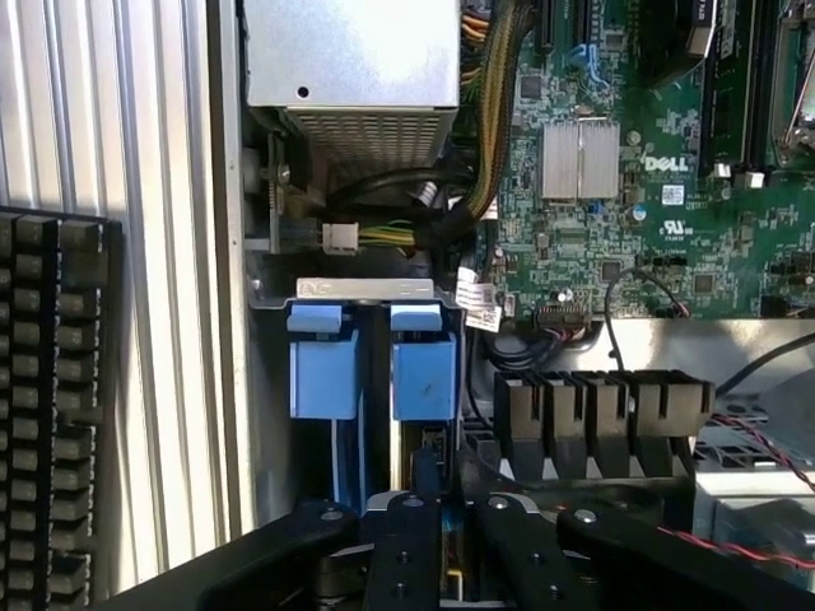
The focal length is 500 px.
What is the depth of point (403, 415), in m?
0.169
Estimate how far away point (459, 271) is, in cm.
24.6
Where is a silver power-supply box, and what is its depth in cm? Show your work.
Pixel: (361, 73)
Endpoints: (248, 92), (457, 92)
Apparent size = 457 - 248 = 209 px
Physical size ≈ 6.1 cm
Depth = focal length × physical size / apparent size = 500 × 6.1 / 209 = 14.6 cm
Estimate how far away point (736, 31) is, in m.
0.269
